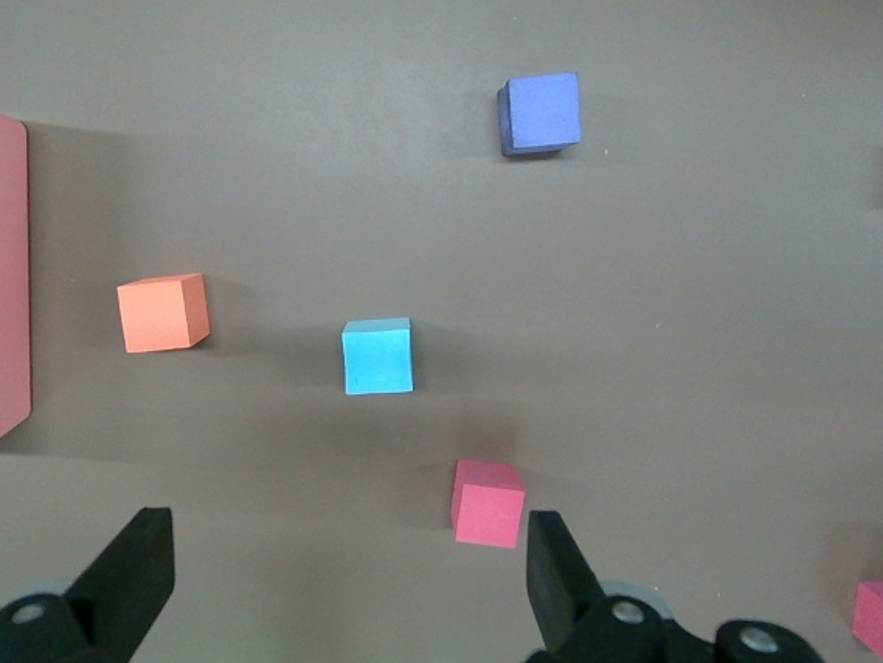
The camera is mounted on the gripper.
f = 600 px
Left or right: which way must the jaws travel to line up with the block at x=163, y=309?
left

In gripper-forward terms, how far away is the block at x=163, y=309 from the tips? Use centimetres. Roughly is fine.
38 cm

